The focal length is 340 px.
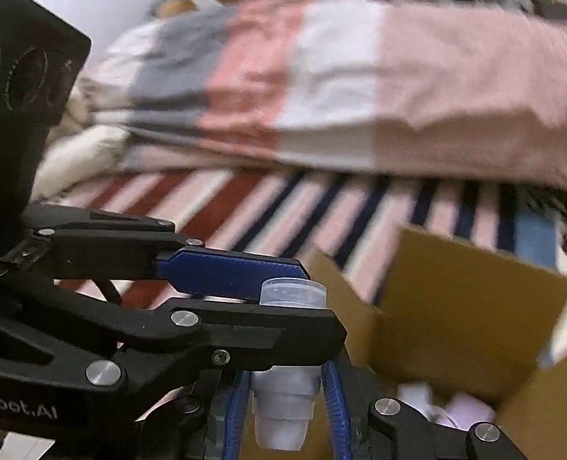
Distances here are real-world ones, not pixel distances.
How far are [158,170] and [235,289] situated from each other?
0.593m

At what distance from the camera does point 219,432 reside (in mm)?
65

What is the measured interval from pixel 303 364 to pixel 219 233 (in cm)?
41.8

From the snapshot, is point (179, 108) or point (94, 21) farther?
point (94, 21)

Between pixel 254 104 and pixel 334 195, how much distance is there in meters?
0.209

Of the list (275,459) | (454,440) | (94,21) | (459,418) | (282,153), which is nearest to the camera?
(454,440)

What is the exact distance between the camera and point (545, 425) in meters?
0.131

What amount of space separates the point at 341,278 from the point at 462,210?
32.3cm

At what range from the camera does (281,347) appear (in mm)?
82

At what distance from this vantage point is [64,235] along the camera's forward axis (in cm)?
10.2

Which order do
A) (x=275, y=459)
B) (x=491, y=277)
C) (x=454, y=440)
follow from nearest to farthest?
(x=454, y=440)
(x=275, y=459)
(x=491, y=277)

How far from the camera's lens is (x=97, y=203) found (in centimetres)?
62.2

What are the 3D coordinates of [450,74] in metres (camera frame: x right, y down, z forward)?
(0.232, -0.223, 0.398)

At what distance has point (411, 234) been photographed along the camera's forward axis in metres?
0.197

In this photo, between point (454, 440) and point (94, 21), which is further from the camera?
point (94, 21)

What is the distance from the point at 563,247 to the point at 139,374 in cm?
50.5

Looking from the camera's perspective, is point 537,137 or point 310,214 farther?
point 310,214

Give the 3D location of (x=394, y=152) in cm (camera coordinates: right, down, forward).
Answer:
(15.9, -11.2, 45.9)

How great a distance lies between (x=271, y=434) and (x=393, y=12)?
655mm

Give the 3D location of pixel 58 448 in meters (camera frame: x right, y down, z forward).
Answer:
(-0.047, 0.044, 0.047)

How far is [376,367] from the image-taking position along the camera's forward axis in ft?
0.926

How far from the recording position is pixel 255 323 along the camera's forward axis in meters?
0.082

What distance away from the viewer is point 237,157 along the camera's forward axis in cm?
59.1
